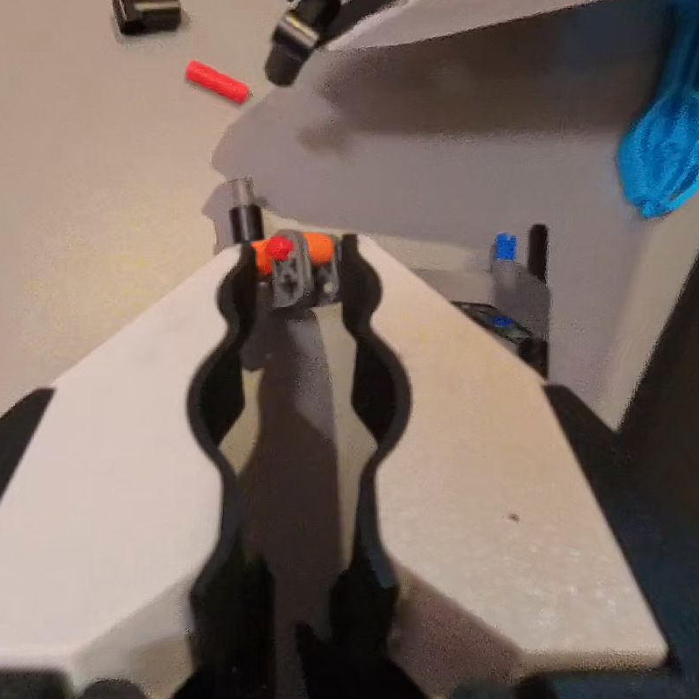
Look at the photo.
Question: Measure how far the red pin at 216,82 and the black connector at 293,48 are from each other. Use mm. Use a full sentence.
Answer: The 3D distance between the red pin at 216,82 and the black connector at 293,48 comes to 49 millimetres.

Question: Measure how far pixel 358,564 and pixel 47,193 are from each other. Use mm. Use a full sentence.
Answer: The 3D distance between pixel 358,564 and pixel 47,193 comes to 109 millimetres.

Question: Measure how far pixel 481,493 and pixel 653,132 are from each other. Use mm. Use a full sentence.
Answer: The 3D distance between pixel 481,493 and pixel 653,132 comes to 178 millimetres.

